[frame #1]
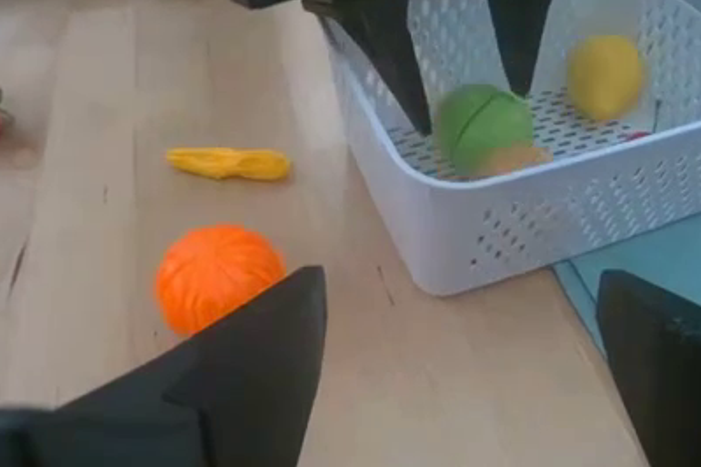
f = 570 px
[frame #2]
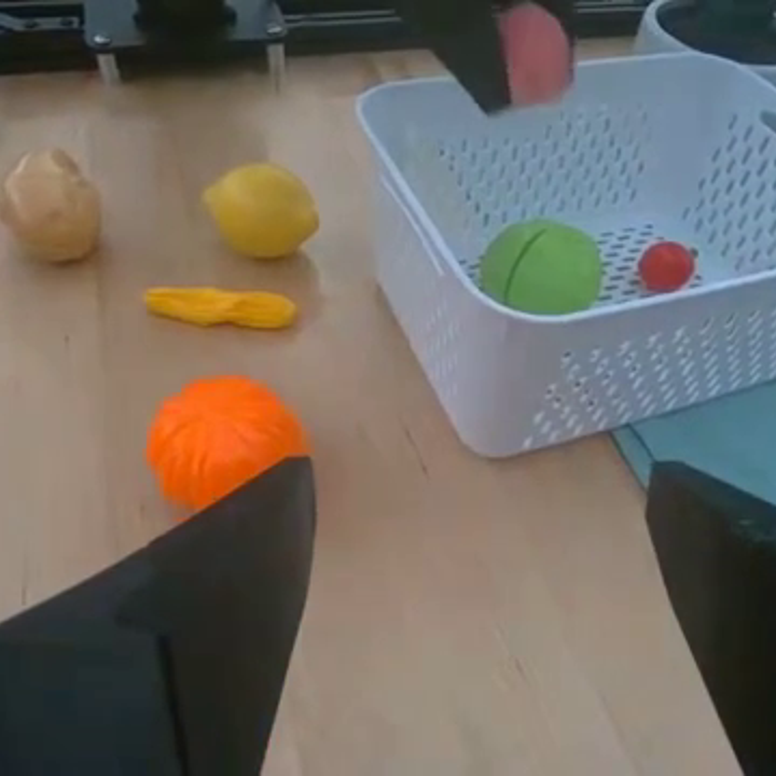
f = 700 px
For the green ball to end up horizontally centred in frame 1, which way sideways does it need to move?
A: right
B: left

B: left

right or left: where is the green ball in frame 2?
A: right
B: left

A: right

